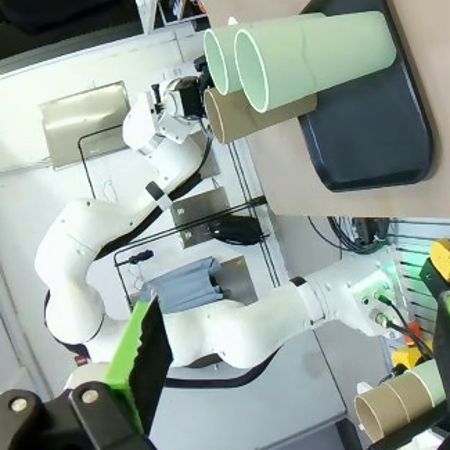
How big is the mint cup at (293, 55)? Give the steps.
True size ≈ 16.8 cm
Opposite edges: (240, 75), (385, 21)
Apparent size = √((385 − 240)² + (75 − 21)²) = 155 px
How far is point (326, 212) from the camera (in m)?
0.88
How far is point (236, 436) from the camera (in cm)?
417.9
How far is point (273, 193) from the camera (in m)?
1.14
